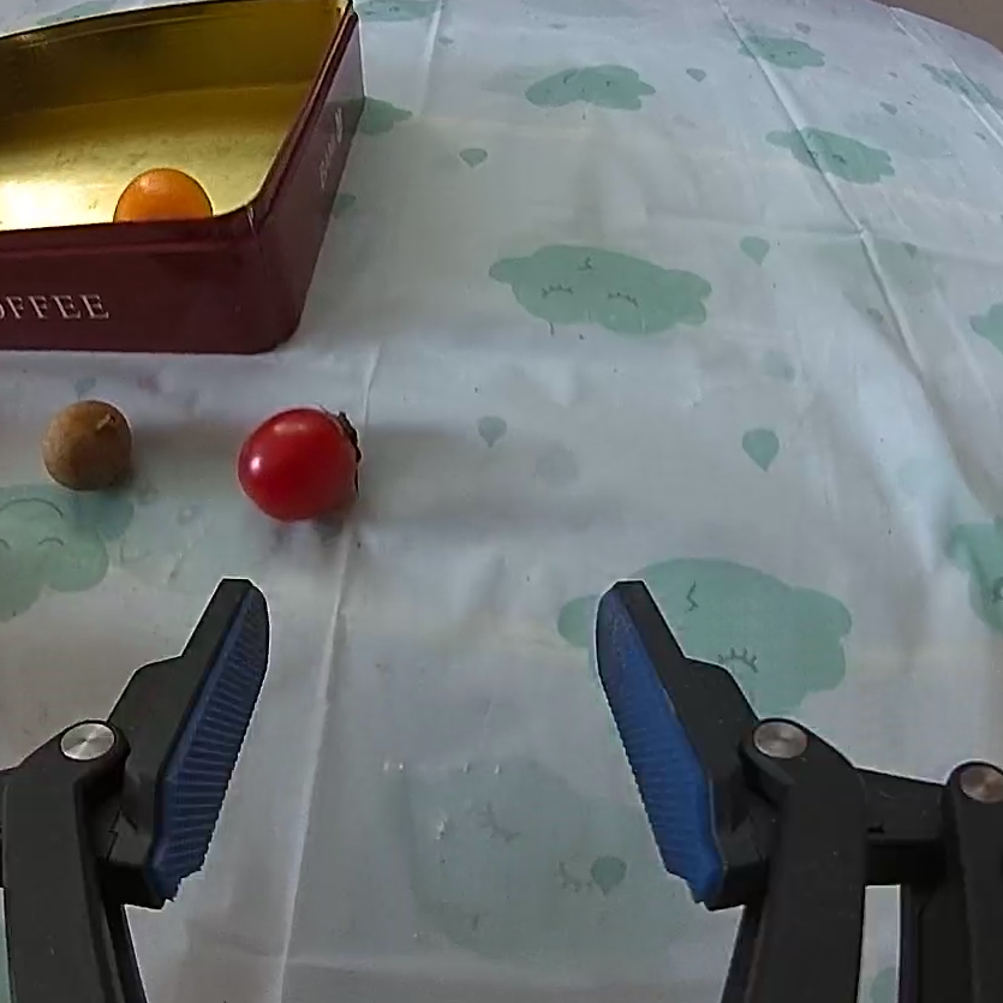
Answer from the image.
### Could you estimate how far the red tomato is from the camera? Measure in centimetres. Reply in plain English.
The depth is 17.3 cm.

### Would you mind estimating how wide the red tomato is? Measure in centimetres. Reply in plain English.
Around 3.1 cm across.

